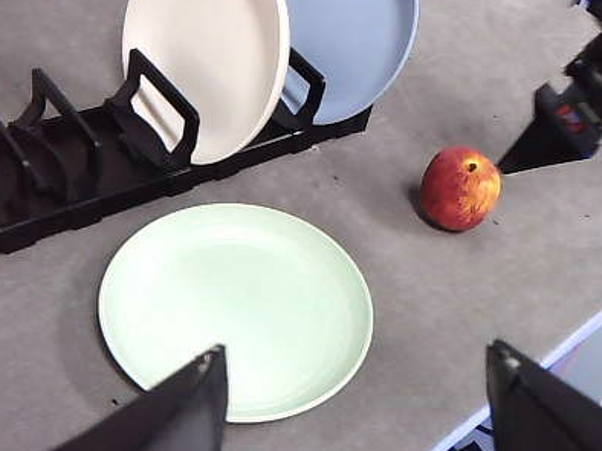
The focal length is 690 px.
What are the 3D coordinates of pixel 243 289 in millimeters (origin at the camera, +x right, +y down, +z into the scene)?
(-45, 50, 550)

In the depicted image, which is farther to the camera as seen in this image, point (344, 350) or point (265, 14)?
point (265, 14)

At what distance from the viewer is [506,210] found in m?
0.68

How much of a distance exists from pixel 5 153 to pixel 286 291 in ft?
0.83

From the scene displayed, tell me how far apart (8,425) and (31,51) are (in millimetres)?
406

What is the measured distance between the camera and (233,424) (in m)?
0.47

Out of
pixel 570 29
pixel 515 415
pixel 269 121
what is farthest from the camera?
pixel 570 29

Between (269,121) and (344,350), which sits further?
(269,121)

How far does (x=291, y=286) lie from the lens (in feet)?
1.83

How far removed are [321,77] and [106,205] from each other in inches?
8.93

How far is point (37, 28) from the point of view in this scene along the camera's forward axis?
74.2 centimetres

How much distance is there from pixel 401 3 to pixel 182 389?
59.3cm

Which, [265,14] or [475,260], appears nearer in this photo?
[265,14]

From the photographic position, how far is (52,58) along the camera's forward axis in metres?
0.71

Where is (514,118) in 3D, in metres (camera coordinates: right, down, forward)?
(0.250, -0.126, 0.798)

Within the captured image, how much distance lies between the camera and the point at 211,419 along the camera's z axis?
0.12 m

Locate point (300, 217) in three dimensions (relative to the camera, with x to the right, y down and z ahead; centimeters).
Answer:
(-0.1, -0.7, 62.3)

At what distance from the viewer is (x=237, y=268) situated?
1.847ft

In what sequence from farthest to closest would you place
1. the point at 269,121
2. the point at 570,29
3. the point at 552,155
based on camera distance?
the point at 570,29 → the point at 269,121 → the point at 552,155

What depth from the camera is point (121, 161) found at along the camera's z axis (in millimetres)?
621

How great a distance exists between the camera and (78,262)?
54.7 centimetres

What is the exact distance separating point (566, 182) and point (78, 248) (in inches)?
19.48

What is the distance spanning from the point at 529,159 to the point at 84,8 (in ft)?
1.65
